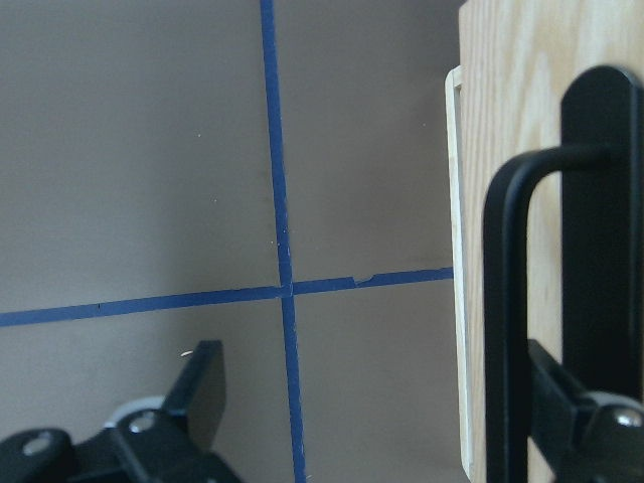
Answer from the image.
Query: Give me the range from the camera to the point at column 8, row 57.
(a) 53.0 centimeters (b) 32.2 centimeters (c) 87.0 centimeters
Result: b
Query: i need the depth for the point at column 627, row 428
(a) 9.5 centimeters (b) 5.7 centimeters
Result: a
Query: Farther one, the point at column 44, row 465 or the point at column 236, row 373?
(a) the point at column 44, row 465 (b) the point at column 236, row 373
Result: b
Query: What's the depth to the point at column 55, row 265?
(a) 33.8 centimeters (b) 52.7 centimeters
Result: a
Query: what's the real distance the point at column 209, row 15 to the point at column 236, row 373
(a) 13.1 centimeters (b) 55.3 centimeters (c) 26.9 centimeters (d) 6.4 centimeters
Result: c
Query: For this image, determine the depth of the point at column 209, row 15.
(a) 137.5 centimeters (b) 34.2 centimeters (c) 68.6 centimeters
Result: b
Query: Distance of the point at column 250, row 210 from the lens?
(a) 35.8 centimeters (b) 21.2 centimeters
Result: a
Query: Estimate, in the real 3D scene, the distance from the point at column 250, row 210 to the point at column 44, row 465.
(a) 27.8 centimeters (b) 16.5 centimeters
Result: a
